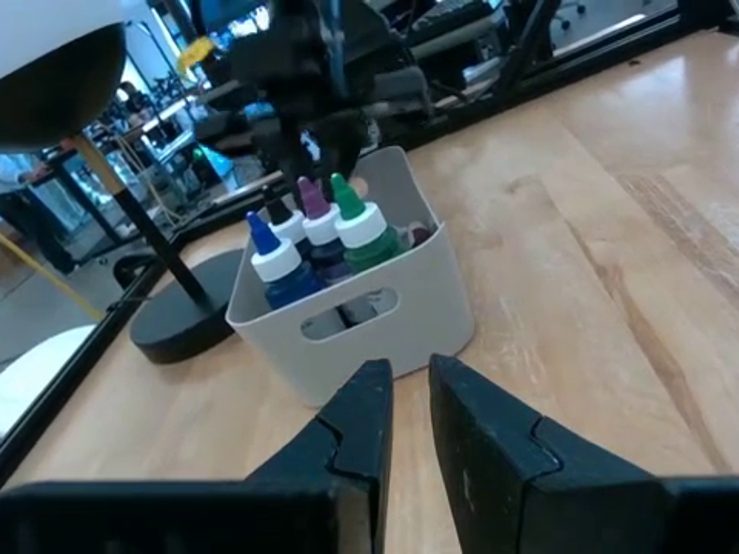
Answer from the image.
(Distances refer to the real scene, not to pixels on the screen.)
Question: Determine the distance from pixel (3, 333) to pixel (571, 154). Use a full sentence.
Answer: The 3D distance between pixel (3, 333) and pixel (571, 154) comes to 4164 mm.

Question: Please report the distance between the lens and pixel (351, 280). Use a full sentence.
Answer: From where the picture was taken, pixel (351, 280) is about 264 mm away.

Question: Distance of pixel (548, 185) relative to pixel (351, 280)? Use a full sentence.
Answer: Measured in 3D, the distance from pixel (351, 280) to pixel (548, 185) is 241 mm.

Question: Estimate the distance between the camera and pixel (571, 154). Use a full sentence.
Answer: Pixel (571, 154) is at a depth of 453 mm.

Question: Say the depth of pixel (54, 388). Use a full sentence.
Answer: The scene depth at pixel (54, 388) is 481 mm.

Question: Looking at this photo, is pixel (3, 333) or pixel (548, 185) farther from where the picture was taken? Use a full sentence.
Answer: For pixel (3, 333) versus pixel (548, 185), the deeper object is pixel (3, 333).

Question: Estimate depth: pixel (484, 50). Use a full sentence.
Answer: The camera is separated from pixel (484, 50) by 850 mm.

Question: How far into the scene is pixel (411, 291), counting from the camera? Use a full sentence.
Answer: Along the camera's viewing axis, pixel (411, 291) is 276 mm out.

